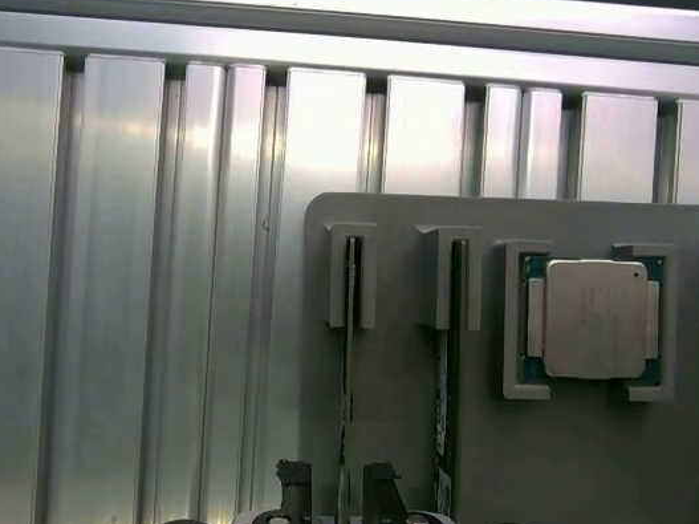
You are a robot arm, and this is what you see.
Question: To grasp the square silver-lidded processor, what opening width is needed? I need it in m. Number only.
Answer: 0.038

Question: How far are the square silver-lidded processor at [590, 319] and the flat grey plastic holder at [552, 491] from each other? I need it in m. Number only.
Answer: 0.069

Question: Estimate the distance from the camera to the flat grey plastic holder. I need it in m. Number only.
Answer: 0.200

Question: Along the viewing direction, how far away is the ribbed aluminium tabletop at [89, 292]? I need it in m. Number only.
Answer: 0.203

